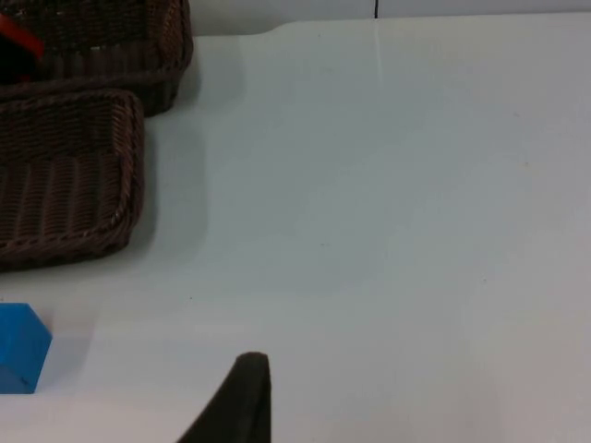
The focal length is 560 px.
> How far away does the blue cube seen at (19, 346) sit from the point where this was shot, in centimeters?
about 39.7 centimeters
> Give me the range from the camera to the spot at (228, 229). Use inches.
about 20.0 inches
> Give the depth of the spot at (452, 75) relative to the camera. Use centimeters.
about 64.2 centimeters
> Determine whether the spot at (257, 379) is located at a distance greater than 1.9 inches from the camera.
yes
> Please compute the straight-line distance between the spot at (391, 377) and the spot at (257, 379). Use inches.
about 12.9 inches
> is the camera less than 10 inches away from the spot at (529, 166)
no
